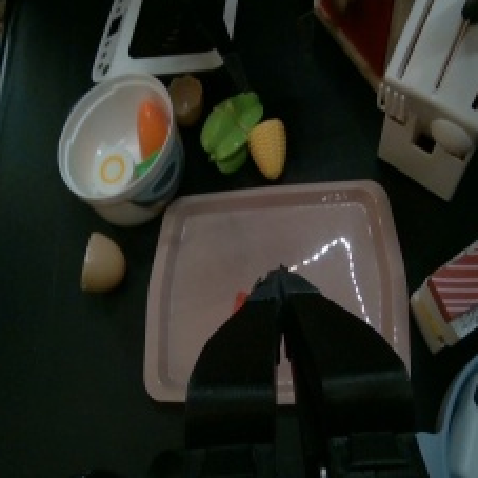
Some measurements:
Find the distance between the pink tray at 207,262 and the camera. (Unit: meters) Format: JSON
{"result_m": 0.306}
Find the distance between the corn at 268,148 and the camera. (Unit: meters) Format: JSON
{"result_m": 0.312}
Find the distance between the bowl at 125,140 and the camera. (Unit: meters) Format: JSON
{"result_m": 0.354}
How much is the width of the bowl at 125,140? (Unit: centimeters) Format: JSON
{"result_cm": 11.2}
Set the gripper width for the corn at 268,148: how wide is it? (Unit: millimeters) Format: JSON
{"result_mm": 34}
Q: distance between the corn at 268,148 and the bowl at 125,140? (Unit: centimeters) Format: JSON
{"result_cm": 16.0}
